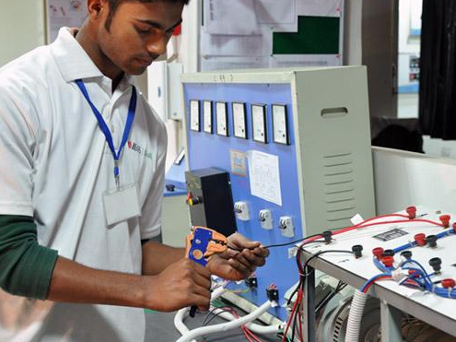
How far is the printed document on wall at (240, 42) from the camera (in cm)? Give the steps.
Endpoints: (199, 41), (271, 46)
Physical size: about 34.3 cm
Size in pixels = sqrt((271 - 199)^2 + (46 - 41)^2) = 72 px
Focal length: about 620 px
Distance = focal length * physical size / size in pixels = 620 * 34.3 / 72 = 295.4 cm
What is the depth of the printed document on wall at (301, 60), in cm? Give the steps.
Endpoints: (270, 61), (341, 59)
Physical size: about 34.5 cm
Size in pixels = sqrt((341 - 270)^2 + (61 - 59)^2) = 71 px
Distance = focal length * physical size / size in pixels = 620 * 34.5 / 71 = 301.3 cm
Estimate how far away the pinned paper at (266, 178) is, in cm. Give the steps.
Endpoints: (262, 151), (266, 201)
Physical size: about 18.7 cm
Size in pixels = sqrt((266 - 262)^2 + (201 - 151)^2) = 50 px
Distance = focal length * physical size / size in pixels = 620 * 18.7 / 50 = 231.9 cm
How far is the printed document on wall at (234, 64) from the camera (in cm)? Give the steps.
Endpoints: (199, 64), (269, 63)
Physical size: about 33.5 cm
Size in pixels = sqrt((269 - 199)^2 + (64 - 63)^2) = 70 px
Distance = focal length * physical size / size in pixels = 620 * 33.5 / 70 = 296.7 cm
